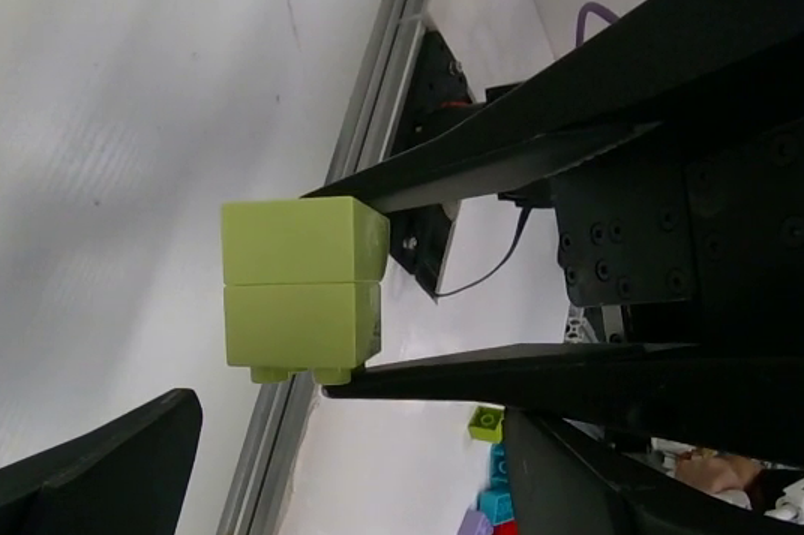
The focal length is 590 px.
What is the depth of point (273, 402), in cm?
37.6
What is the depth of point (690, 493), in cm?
8.6
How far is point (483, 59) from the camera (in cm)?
56.7
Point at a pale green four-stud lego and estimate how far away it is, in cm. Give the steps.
Location: (305, 260)
Opposite edges: (305, 200), (305, 369)
Size in the image = 369 - 200 = 169 px
Actual size: about 3.9 cm
Depth = focal length * actual size / size in the image = 590 * 3.9 / 169 = 13.6 cm
